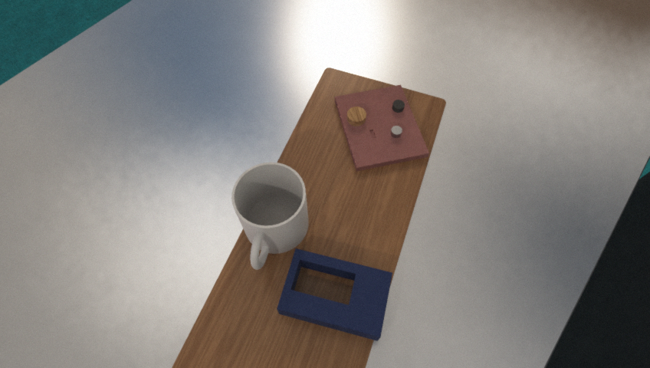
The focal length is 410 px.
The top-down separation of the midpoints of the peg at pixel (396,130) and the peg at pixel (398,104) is 51 millimeters.
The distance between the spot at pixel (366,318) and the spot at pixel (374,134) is 282 millimeters.
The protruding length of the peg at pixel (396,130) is 9 millimeters.
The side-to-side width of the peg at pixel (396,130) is 17 millimeters.
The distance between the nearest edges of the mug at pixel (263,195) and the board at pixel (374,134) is 97 millimeters.
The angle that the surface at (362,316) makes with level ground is 0 degrees.
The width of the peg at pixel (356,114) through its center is 30 millimeters.
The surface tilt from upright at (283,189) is 0 degrees.
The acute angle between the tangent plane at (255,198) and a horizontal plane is 89 degrees.
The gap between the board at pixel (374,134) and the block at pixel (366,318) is 148 millimeters.
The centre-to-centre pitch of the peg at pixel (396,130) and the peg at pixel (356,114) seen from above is 67 millimeters.
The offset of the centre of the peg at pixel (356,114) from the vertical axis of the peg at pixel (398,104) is 71 millimeters.
